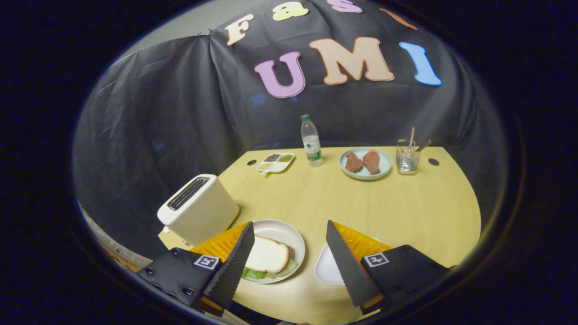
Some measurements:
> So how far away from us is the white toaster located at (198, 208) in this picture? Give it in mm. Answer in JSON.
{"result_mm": 305}
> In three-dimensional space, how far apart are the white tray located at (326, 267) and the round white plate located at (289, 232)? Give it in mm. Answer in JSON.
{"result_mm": 137}
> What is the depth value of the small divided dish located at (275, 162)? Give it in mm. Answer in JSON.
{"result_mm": 669}
